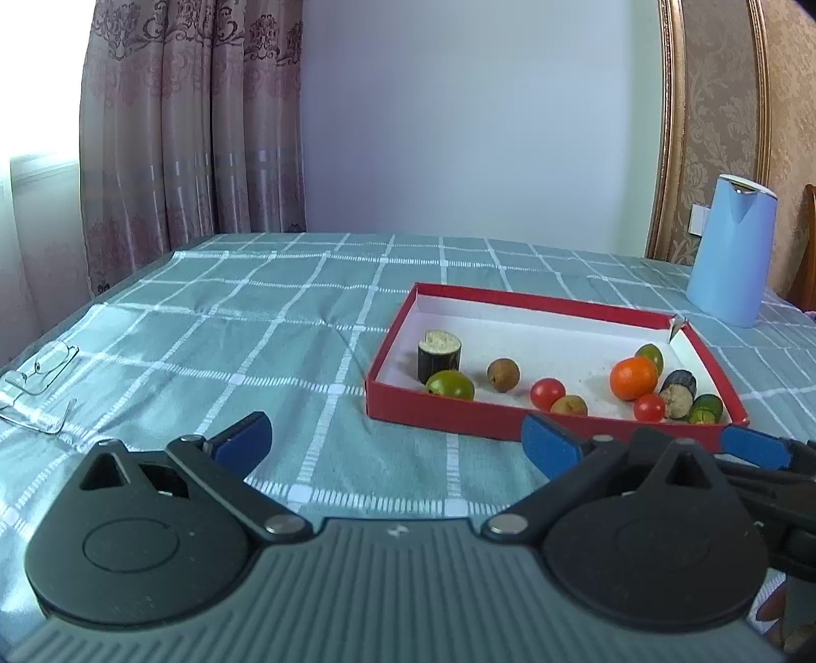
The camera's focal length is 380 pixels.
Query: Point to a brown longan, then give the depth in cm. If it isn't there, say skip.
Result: (x=502, y=375), 28.7 cm
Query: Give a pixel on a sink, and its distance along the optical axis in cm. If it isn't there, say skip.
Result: skip
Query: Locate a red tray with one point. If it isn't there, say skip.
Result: (x=493, y=422)
